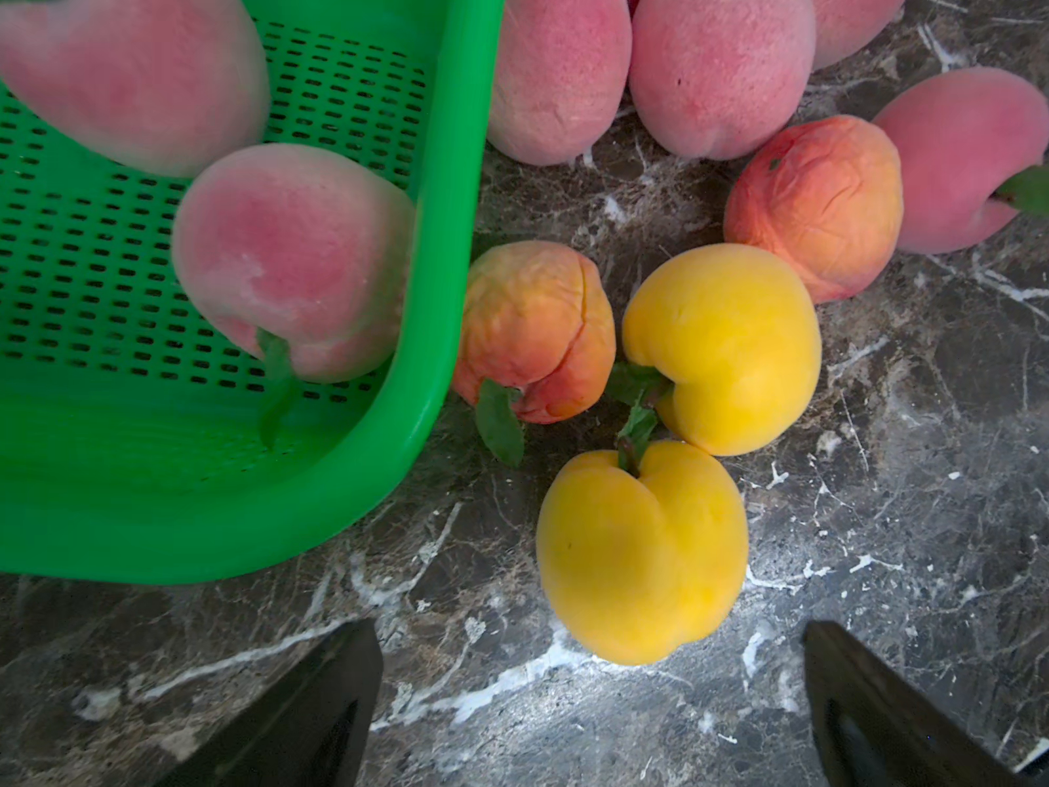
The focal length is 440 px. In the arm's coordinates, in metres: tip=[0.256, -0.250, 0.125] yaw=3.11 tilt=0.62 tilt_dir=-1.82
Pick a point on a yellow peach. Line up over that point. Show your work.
Yellow peach: pixel (640, 551)
Spot straight below the gripper: (564, 577)
Offset right in the image ≈ 0.024 m
Offset up in the image ≈ 0.009 m
Image right, in the arm's axes = (cos(yaw), sin(yaw)) = (cos(3.11), sin(3.11)) = (-1.000, 0.032)
Image up, in the arm's axes = (-sin(yaw), cos(yaw)) = (-0.032, -1.000)
Move = offset right × image right + offset up × image up = 0.024 × (-1.000, 0.032) + 0.009 × (-0.032, -1.000) = (-0.024, -0.008) m
Target = tip + move = (0.256, -0.250) + (-0.024, -0.008) = (0.232, -0.258) m
Length of the move = √((-0.024)² + (-0.008)²) = 0.025 m
Lined up already (within 0.02 m)? 0.025 ≥ 0.02, so no
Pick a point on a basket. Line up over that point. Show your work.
Basket: pixel (167, 532)
Spot straight below the gripper: (564, 577)
Offset right in the image ≈ -0.100 m
Offset up in the image ≈ 0.021 m
Image right, in the arm's axes = (cos(yaw), sin(yaw)) = (cos(3.11), sin(3.11)) = (-1.000, 0.032)
Image up, in the arm's axes = (-sin(yaw), cos(yaw)) = (-0.032, -1.000)
Move = offset right × image right + offset up × image up = -0.100 × (-1.000, 0.032) + 0.021 × (-0.032, -1.000) = (0.099, -0.024) m
Target = tip + move = (0.256, -0.250) + (0.099, -0.024) = (0.355, -0.274) m
Length of the move = √(0.099² + (-0.024)²) = 0.102 m
Lined up already (within 0.02 m)? 0.102 ≥ 0.02, so no
